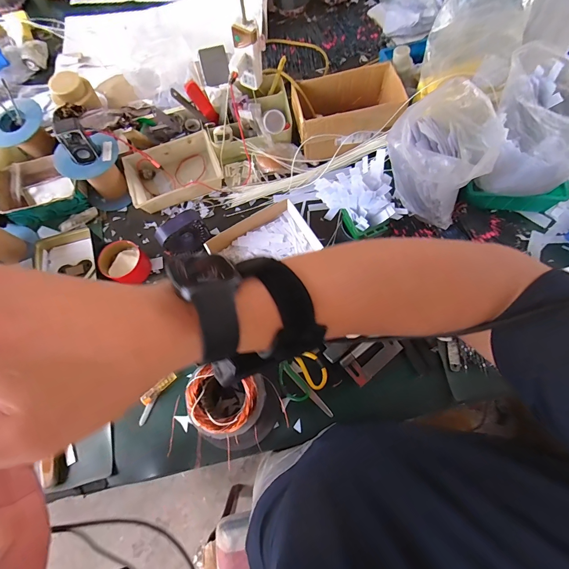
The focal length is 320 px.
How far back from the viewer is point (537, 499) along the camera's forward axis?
0.190 m

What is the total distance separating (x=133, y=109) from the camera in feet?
3.319

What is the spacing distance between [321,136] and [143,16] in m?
0.840

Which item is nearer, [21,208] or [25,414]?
[25,414]

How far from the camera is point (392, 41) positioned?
3.554ft

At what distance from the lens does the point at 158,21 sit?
1.122 meters

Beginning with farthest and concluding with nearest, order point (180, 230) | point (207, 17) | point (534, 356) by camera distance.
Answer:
1. point (207, 17)
2. point (180, 230)
3. point (534, 356)

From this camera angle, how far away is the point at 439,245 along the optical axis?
246 mm

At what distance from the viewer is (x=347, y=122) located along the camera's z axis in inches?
32.99

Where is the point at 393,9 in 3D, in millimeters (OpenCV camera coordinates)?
(362, -917, 1072)

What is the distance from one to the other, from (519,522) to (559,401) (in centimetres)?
7.5

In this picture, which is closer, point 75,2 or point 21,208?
point 21,208

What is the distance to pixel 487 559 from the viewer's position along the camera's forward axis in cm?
18.2

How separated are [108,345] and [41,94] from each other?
1.269m

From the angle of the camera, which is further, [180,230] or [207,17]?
[207,17]

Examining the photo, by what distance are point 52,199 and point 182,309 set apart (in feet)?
3.202

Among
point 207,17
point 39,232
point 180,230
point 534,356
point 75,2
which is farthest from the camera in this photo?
point 75,2

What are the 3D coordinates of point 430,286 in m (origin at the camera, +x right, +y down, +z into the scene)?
(0.110, 0.002, 0.242)

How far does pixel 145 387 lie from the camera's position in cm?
15.0

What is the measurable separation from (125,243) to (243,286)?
78.0 centimetres

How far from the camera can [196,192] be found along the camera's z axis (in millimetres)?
881

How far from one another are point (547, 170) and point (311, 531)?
0.818 metres

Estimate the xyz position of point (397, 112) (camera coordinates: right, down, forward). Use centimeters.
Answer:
(29.2, -44.2, 82.6)
